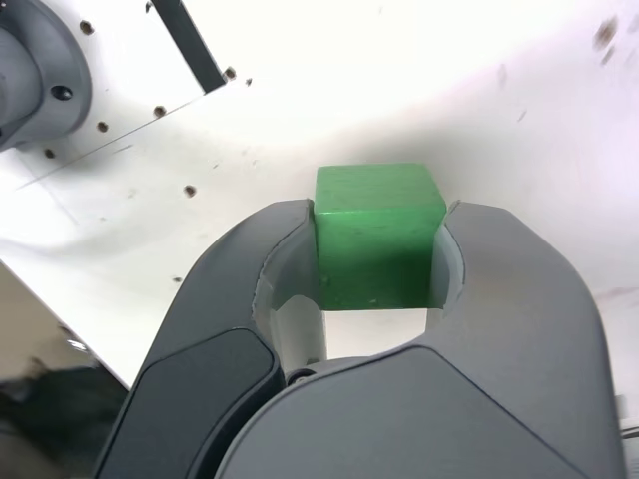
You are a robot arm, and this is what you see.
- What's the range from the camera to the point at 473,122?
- 11.3 in
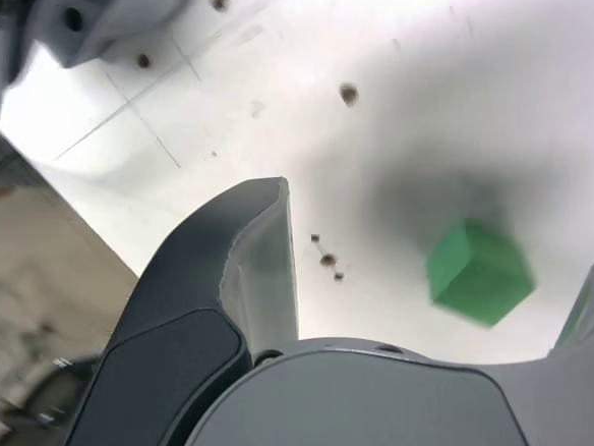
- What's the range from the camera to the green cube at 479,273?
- 8.6 in
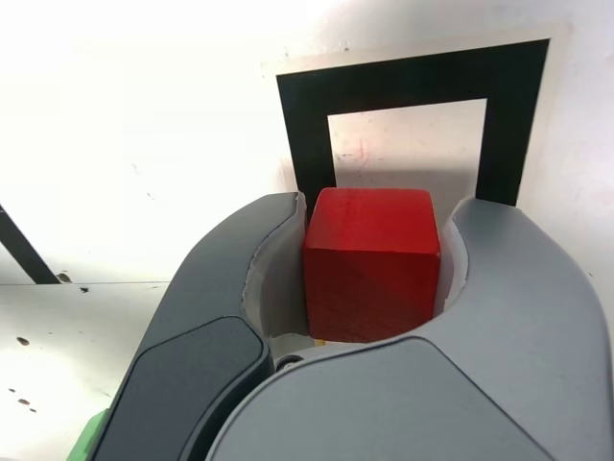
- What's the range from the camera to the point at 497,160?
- 6.2 in
